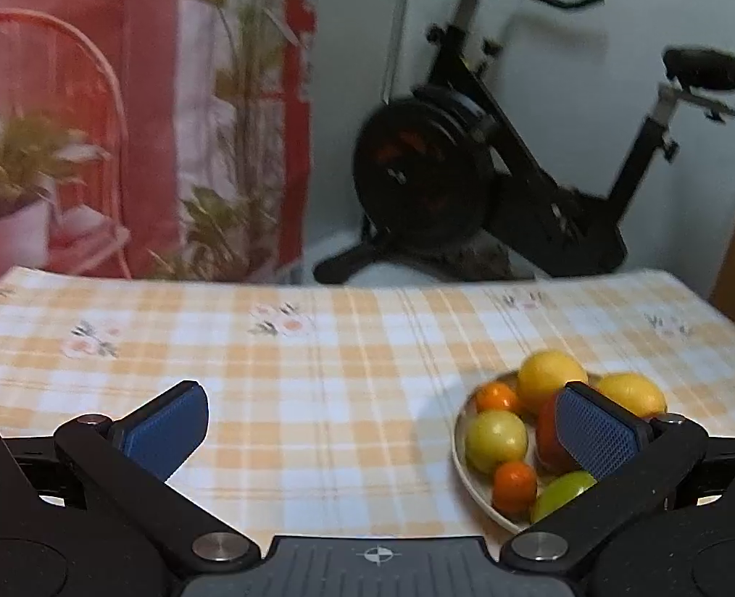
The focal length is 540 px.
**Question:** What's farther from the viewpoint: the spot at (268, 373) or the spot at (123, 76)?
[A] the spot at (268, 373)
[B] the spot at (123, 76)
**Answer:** B

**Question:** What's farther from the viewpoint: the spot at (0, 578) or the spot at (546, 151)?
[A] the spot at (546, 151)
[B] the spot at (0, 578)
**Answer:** A

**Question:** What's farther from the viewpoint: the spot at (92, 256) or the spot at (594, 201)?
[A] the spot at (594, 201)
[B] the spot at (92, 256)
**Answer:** A

